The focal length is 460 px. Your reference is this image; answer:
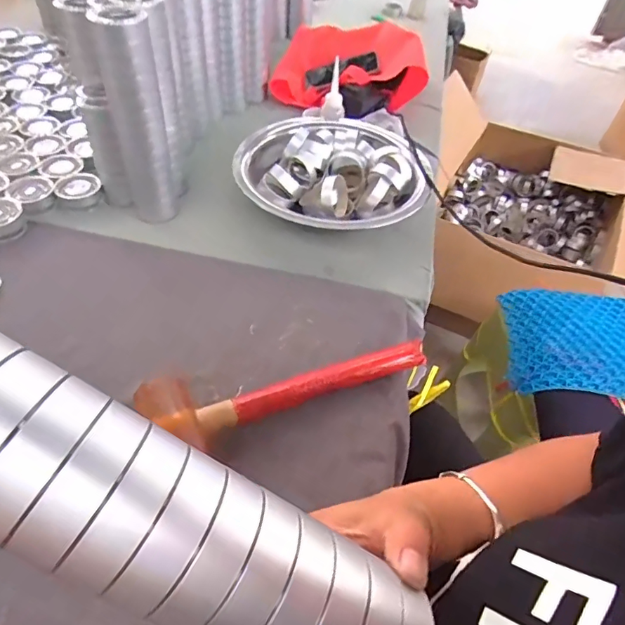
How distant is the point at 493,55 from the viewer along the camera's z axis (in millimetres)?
2130

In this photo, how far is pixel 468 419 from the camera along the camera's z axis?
4.216 feet

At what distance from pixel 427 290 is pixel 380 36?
0.64 meters

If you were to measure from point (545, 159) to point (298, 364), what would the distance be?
1.35 meters

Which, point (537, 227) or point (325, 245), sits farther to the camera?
point (537, 227)

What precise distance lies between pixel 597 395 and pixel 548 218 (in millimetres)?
870

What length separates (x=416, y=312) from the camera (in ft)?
2.14

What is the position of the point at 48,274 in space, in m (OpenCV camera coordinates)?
(-0.345, -0.049, 0.608)

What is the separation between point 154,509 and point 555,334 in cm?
82.4

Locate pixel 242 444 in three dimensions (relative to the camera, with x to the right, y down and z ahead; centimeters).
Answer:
(-6.8, 12.9, 45.4)

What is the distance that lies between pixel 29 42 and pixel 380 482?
3.508ft

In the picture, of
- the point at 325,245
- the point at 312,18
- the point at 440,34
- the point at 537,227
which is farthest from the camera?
the point at 537,227

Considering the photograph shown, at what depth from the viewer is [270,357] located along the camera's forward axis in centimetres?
57.4

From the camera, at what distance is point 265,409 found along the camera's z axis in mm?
475

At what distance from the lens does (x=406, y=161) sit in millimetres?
713

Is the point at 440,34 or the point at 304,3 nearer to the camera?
the point at 304,3

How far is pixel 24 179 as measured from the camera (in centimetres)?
68.3

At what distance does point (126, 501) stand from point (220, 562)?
47 mm

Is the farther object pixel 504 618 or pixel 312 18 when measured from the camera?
pixel 312 18

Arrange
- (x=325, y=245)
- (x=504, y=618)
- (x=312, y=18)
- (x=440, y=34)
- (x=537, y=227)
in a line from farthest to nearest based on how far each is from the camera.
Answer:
(x=537, y=227) → (x=440, y=34) → (x=312, y=18) → (x=325, y=245) → (x=504, y=618)

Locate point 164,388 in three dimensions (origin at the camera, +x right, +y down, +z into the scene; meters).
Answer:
(-0.151, 0.078, 0.476)

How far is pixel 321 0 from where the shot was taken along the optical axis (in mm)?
1303

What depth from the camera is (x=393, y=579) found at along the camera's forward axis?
22.5 cm
